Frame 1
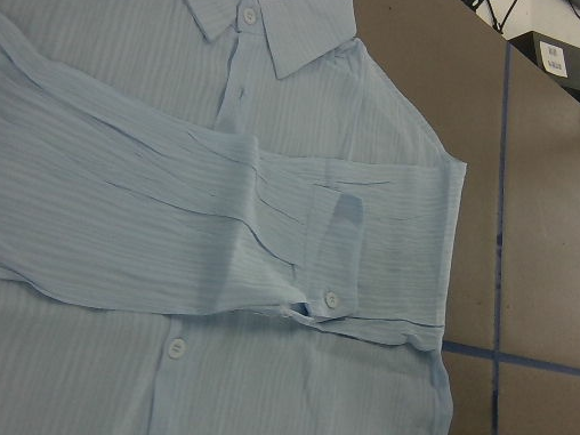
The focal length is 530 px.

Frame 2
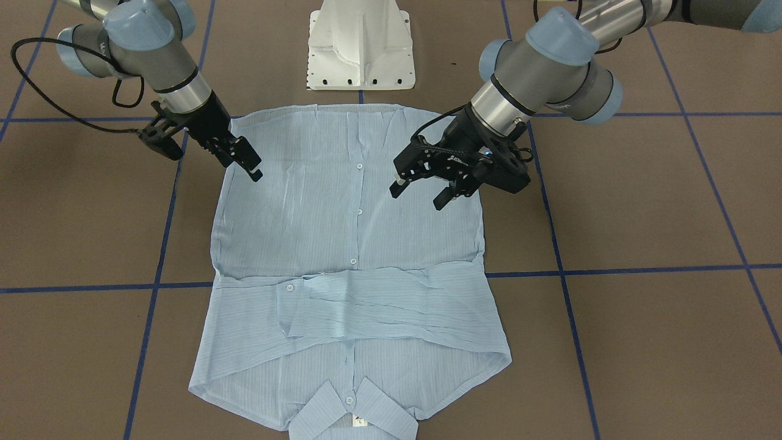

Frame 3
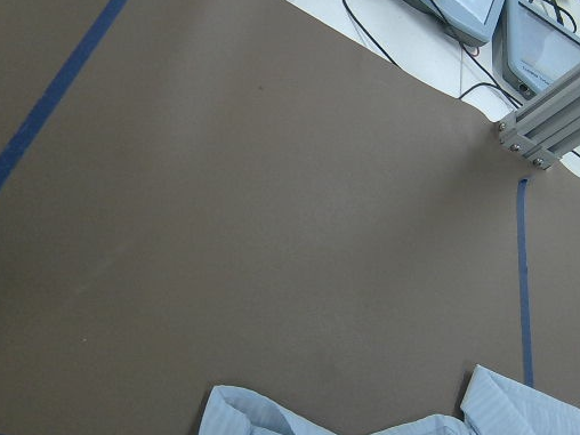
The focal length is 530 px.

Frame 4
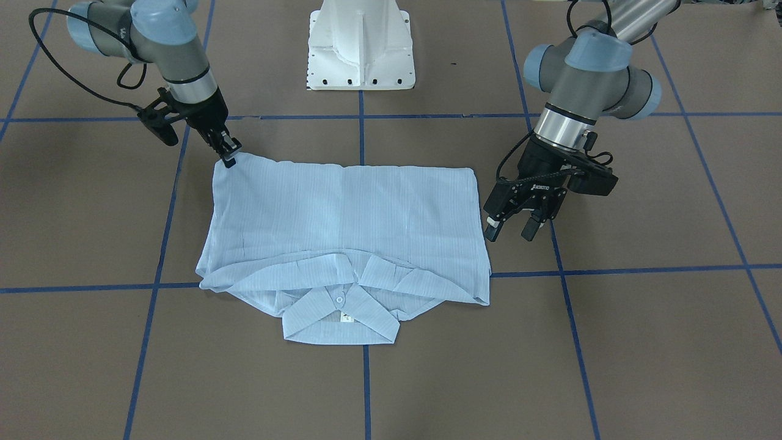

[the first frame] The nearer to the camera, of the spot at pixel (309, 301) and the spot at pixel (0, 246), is the spot at pixel (0, 246).
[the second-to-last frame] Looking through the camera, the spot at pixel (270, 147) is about 39.4 centimeters away.
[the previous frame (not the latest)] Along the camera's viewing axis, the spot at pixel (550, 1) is 101.0 centimeters out.
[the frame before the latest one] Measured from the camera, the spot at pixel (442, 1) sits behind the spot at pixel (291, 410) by 45.0 centimeters.
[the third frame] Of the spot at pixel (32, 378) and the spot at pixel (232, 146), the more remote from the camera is the spot at pixel (232, 146).
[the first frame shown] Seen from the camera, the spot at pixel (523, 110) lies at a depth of 67.7 centimeters.
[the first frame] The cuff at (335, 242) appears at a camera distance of 44.3 centimeters.
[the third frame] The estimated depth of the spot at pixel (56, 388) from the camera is 26.5 centimeters.
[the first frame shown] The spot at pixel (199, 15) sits 39.3 centimeters from the camera.
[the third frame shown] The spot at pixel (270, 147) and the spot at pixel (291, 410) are 18.4 centimeters apart.
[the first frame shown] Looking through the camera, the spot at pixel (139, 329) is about 33.7 centimeters away.
